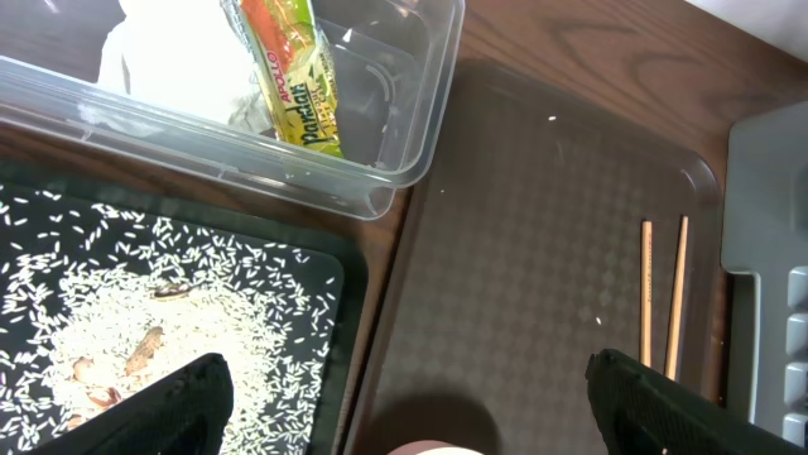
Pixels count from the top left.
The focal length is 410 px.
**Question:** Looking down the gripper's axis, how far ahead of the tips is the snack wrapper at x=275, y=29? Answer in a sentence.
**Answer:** Counting only the direction the gripper points, the snack wrapper is ahead of the jaw tips by 8.5 in.

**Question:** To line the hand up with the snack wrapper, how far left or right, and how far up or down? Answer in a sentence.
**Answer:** The horizontal and vertical correction to target the snack wrapper is 3.3 in to the left and 2.8 in up.

